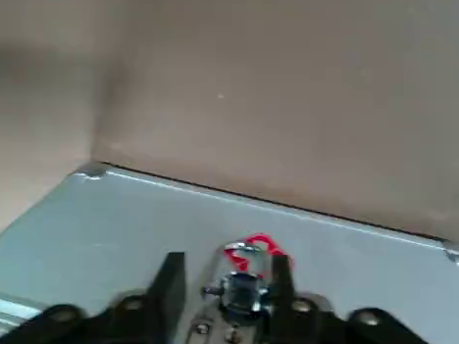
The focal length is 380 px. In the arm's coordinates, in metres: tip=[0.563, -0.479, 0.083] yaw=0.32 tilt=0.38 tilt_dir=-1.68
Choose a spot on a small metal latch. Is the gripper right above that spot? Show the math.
Small metal latch: at (242, 292)
Where the gripper would land: (228, 273)
Offset right in the picture ≈ 0.008 m
Offset up in the picture ≈ -0.002 m
Picture right, in the arm's axes = (cos(yaw), sin(yaw)) = (cos(0.32), sin(0.32)) = (0.949, 0.315)
Picture up, in the arm's axes = (-sin(yaw), cos(yaw)) = (-0.315, 0.949)
Move = offset right × picture right + offset up × picture up = 0.008 × (0.949, 0.315) + (-0.002) × (-0.315, 0.949) = (0.008, 0.001) m
New position = tip + move = (0.563, -0.479) + (0.008, 0.001) = (0.571, -0.478) m
Distance to move = √(0.008² + 0.001²) = 0.008 m
Lined up (within 0.02 m)? 0.008 < 0.02, so yes
